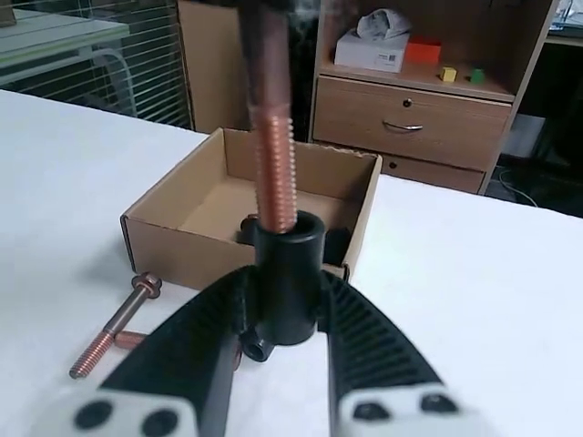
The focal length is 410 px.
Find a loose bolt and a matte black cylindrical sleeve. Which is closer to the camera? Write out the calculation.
Loose bolt: pixel (114, 329), depth ≈ 24.0 cm
Matte black cylindrical sleeve: pixel (290, 264), depth ≈ 11.0 cm
Comparison: 11.0 < 24.0
Closer: matte black cylindrical sleeve
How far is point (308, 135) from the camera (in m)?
1.217
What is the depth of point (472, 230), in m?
0.360
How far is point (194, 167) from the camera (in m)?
0.340
